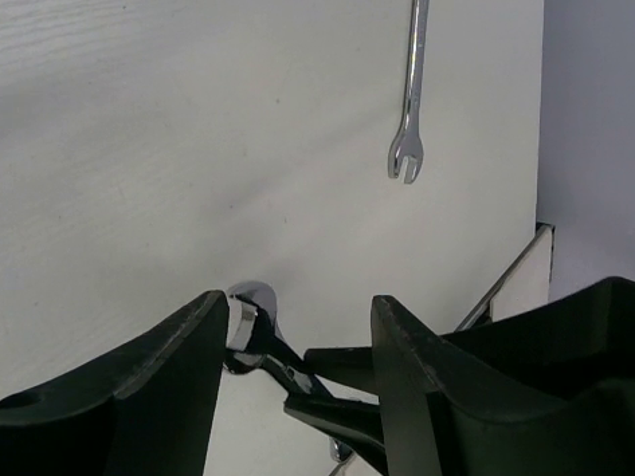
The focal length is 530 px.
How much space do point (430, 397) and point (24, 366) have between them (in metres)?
0.19

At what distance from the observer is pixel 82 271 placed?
220mm

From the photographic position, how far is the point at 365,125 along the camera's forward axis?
0.35 meters

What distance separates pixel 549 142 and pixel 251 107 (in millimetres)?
497

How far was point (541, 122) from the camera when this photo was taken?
2.102ft

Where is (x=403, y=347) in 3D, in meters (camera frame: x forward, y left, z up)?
(0.102, -0.017, -0.021)

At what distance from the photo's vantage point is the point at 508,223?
22.74 inches

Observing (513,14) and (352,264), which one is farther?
(513,14)

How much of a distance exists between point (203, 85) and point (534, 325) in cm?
17.9

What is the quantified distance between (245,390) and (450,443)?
0.26m

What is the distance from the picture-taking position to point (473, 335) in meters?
0.16

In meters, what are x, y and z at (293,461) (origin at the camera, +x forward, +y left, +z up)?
(0.366, 0.017, -0.158)

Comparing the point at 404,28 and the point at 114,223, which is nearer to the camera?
the point at 114,223

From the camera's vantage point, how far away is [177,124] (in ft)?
0.79

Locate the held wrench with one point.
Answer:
(265, 341)

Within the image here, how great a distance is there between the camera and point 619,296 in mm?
127

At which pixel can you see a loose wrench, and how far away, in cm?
[416,48], 36.8 cm

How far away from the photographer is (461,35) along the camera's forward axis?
415 millimetres
